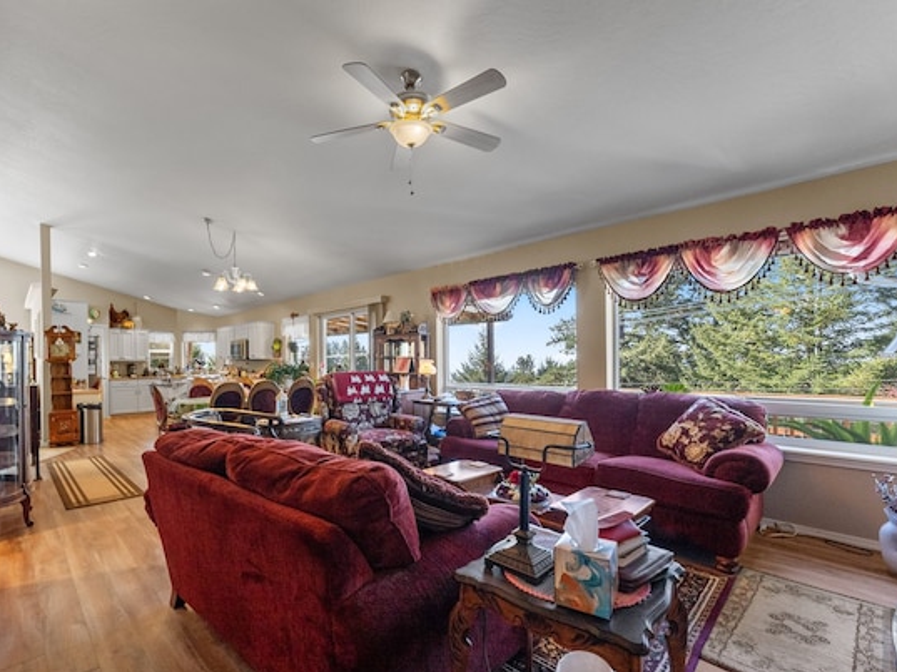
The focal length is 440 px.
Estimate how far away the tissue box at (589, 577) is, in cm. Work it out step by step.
Opposite edges: (599, 538), (599, 619)
Physical span ~ 20.1 cm
Span in the image = 619 - 538 = 81 px
Depth = focal length * physical span / span in the image = 440 * 20.1 / 81 = 109.2 cm
